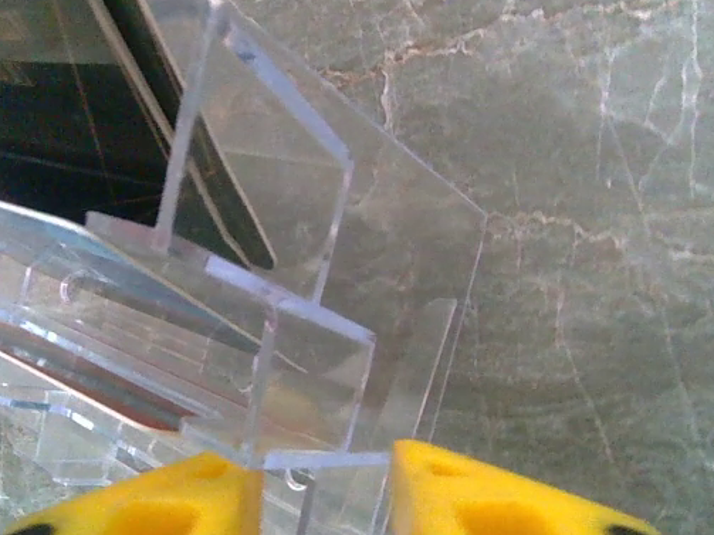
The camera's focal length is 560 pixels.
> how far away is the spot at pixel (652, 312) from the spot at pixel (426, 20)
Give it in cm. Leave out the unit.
9.1
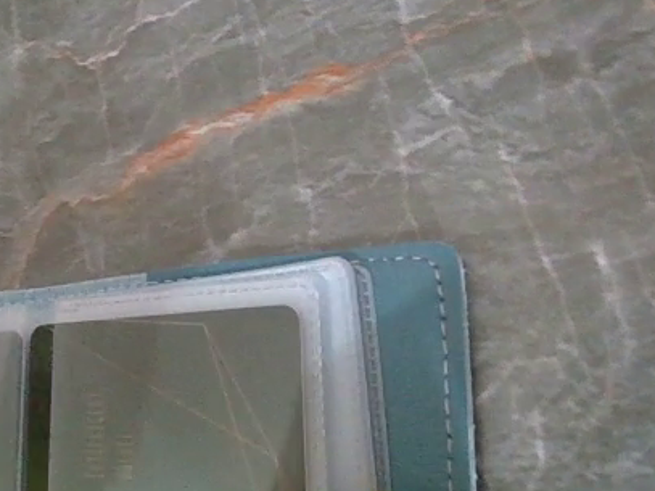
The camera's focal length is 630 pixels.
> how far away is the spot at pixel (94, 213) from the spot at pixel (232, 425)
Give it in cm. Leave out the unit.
5.7
